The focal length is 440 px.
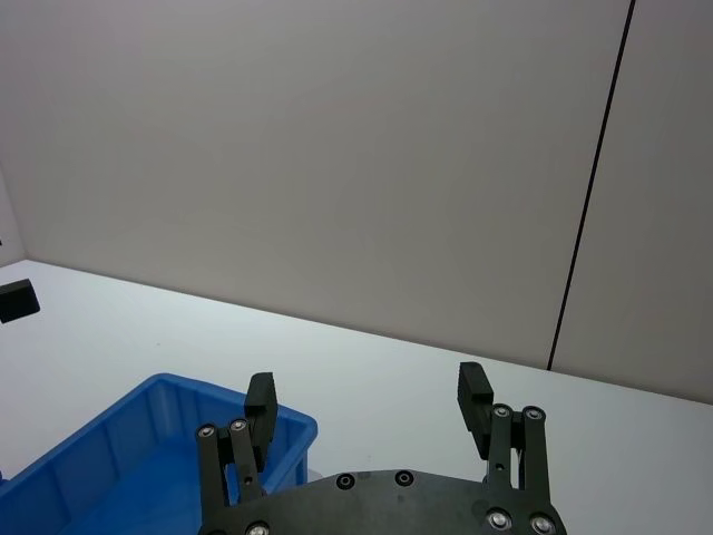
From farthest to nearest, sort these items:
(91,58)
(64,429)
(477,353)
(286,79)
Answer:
(91,58) → (477,353) → (286,79) → (64,429)

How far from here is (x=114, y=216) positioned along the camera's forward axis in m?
0.754

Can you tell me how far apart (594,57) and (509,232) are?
0.656 feet

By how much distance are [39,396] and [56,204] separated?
17.03 inches

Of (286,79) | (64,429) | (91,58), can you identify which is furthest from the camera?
(91,58)

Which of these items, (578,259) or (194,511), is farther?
(578,259)

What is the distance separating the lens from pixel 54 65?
682mm

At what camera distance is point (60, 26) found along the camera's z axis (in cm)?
65.3

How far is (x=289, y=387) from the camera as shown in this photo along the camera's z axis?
1.734ft

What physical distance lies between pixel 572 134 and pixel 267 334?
0.462 metres

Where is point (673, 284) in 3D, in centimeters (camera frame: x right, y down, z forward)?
(35.5, 1.9, 48.4)

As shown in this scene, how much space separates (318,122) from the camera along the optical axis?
56.6cm

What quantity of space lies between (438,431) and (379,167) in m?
0.321

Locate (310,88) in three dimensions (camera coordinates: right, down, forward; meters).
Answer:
(-0.056, -0.228, 0.555)

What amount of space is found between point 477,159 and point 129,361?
506 millimetres

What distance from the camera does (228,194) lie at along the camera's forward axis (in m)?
0.654

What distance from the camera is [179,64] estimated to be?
0.607 m

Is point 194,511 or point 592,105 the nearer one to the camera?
point 194,511

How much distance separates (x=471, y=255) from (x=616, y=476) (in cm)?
27.7

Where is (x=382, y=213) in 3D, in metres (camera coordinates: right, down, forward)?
(0.037, -0.072, 0.579)

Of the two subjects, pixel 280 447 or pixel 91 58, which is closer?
pixel 280 447

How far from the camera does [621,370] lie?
54.0cm

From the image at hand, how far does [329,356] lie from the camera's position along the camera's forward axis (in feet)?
1.925
